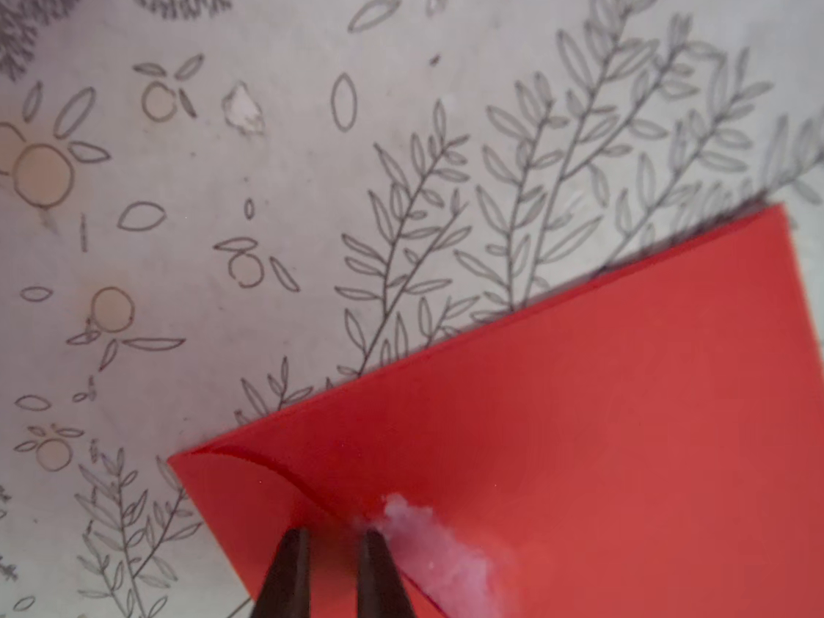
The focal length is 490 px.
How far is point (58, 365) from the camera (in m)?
0.089
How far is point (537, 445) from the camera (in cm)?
8.2
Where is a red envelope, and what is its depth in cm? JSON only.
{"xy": [614, 437], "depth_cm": 8.0}
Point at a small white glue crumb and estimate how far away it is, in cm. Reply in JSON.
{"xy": [447, 569], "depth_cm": 9.0}
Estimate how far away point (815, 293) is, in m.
0.071
